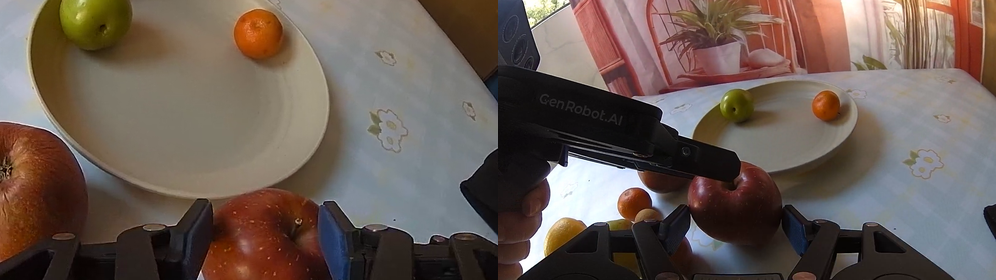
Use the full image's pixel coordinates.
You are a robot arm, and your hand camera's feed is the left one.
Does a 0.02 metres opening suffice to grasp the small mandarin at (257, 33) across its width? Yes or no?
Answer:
no
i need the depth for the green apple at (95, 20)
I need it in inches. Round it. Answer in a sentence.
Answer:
The distance between the lens and the green apple at (95, 20) is 9 inches.
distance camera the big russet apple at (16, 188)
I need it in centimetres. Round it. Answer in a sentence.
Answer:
Measured from the camera, the big russet apple at (16, 188) is 13 centimetres away.
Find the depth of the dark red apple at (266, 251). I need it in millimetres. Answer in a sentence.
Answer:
Relative to the camera, the dark red apple at (266, 251) sits at a depth of 146 millimetres.
